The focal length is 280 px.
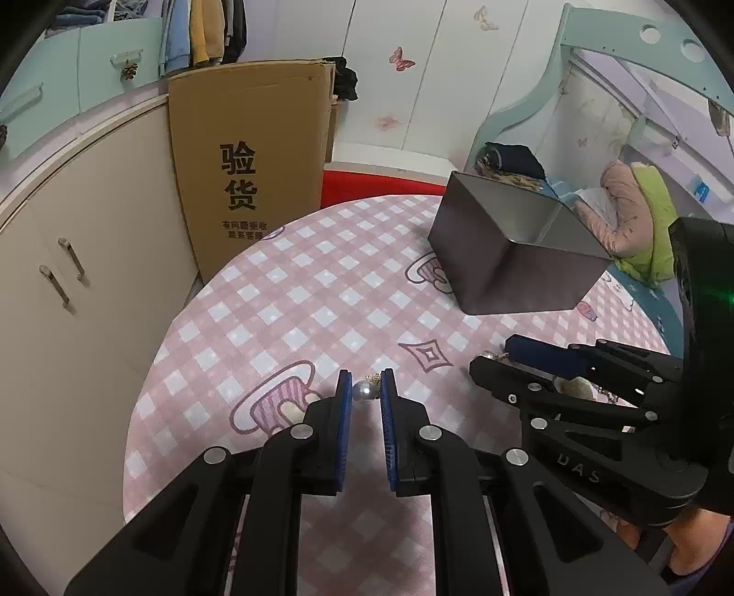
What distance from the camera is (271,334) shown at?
0.16 metres

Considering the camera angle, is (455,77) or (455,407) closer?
(455,407)

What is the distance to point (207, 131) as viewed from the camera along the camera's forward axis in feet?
1.86

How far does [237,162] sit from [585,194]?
1.67m

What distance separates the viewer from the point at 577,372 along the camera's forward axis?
0.433ft

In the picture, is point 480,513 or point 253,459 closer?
point 480,513

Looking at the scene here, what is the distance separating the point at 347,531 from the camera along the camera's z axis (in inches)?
3.92

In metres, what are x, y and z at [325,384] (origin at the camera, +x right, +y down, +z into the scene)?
(-0.023, 0.041, 0.148)

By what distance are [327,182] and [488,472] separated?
1207mm

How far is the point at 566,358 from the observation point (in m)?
0.14

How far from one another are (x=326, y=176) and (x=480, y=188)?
3.307 ft

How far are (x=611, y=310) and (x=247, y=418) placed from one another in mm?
374

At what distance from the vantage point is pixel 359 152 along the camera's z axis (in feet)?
3.94

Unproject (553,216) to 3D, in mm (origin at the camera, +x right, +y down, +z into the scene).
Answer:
(199, -98, 249)

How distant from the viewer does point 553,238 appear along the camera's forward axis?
256 mm

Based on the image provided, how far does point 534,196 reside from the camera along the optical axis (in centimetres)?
22.9

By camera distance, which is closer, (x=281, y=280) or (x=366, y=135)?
(x=281, y=280)

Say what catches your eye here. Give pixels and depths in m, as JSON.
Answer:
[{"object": "round white pearl earring", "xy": [362, 391], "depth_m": 0.131}]
